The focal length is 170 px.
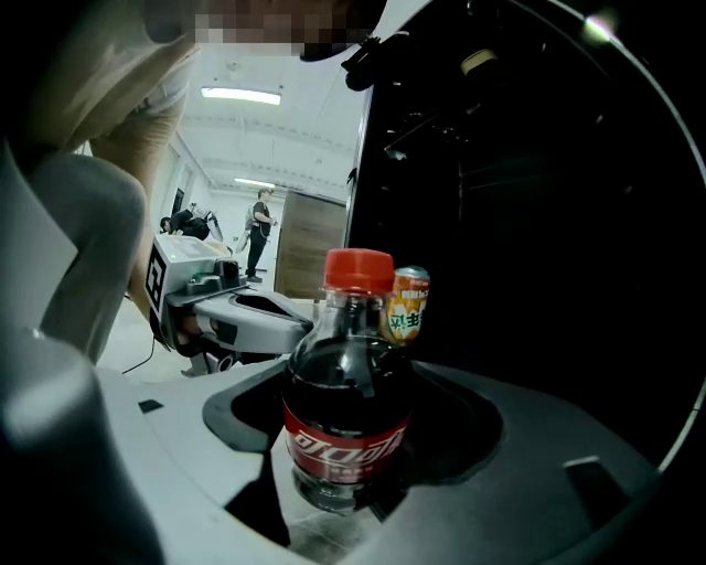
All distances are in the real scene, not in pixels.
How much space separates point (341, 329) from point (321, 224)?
82.7 cm

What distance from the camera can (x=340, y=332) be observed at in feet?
0.311

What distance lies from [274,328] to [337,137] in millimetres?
3981

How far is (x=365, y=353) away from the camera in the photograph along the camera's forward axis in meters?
0.088

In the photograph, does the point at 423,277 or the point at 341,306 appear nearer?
the point at 341,306

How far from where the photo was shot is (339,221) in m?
0.870

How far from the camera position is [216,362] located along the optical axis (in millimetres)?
128

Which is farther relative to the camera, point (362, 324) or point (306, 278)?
point (306, 278)

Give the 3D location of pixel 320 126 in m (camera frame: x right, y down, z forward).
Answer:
(-0.629, -2.937, 2.474)

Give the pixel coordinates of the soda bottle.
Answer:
(345, 408)

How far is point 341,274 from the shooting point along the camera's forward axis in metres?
0.093

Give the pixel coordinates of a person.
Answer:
(261, 232)

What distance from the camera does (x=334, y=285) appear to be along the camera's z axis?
0.310 ft

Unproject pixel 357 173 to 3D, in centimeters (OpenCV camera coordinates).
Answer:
(0.8, -18.0, 25.3)

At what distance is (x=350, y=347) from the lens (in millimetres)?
90

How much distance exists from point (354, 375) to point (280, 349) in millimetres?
67

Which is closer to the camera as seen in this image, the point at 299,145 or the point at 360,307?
the point at 360,307

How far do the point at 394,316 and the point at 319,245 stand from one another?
0.701m

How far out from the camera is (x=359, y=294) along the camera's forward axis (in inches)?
3.61
